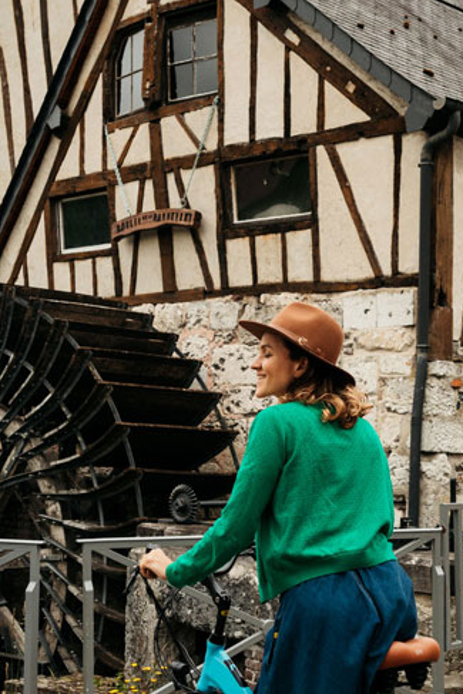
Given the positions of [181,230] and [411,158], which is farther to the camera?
[181,230]

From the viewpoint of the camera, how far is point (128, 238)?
11.5m

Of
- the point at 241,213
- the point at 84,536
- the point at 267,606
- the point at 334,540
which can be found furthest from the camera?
the point at 241,213

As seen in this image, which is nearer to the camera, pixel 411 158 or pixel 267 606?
pixel 267 606

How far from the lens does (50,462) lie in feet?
30.8

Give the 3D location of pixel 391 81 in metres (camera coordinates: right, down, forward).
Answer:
(1.22, -2.01, 9.28)

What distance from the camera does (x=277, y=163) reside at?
10318 millimetres

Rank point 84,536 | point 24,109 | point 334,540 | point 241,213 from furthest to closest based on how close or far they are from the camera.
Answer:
point 24,109
point 241,213
point 84,536
point 334,540

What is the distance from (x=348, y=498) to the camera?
8.78 ft

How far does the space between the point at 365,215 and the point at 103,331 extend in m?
2.32

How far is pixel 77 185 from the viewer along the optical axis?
39.6 feet

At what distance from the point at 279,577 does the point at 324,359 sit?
51 cm

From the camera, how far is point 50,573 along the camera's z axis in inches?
361

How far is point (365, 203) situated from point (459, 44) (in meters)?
2.62

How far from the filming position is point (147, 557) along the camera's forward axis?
3.01 m

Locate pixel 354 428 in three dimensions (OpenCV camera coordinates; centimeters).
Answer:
(28, 19, 277)

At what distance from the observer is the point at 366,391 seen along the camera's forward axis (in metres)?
9.32

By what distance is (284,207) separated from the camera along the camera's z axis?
10.3 metres

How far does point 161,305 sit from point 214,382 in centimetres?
97

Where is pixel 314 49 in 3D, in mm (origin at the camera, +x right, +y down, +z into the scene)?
(676, -2425, 9966)

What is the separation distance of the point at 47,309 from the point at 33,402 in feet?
2.58

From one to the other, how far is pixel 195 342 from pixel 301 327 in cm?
805

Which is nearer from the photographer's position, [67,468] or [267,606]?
[267,606]
